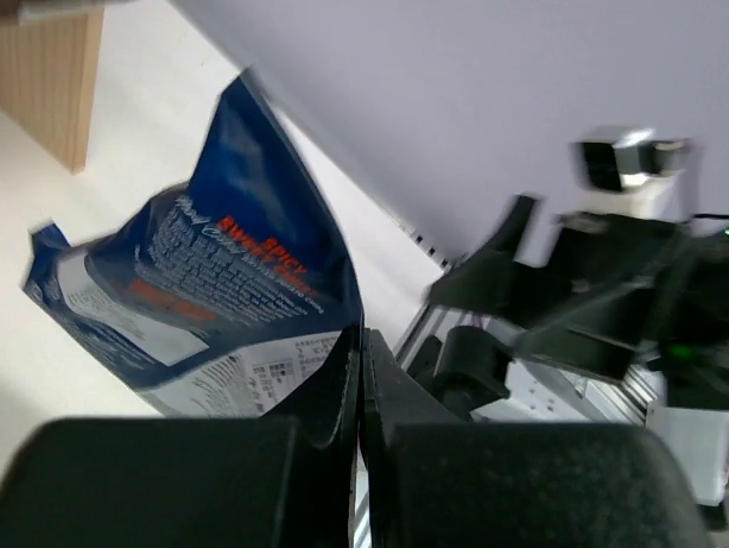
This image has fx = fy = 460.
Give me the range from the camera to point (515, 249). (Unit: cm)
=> 35.8cm
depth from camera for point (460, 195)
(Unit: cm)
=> 75.9cm
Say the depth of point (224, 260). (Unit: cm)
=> 14.6cm
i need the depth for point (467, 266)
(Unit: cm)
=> 34.6cm
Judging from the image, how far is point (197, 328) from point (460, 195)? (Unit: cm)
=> 64.7cm
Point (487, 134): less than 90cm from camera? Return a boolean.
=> True
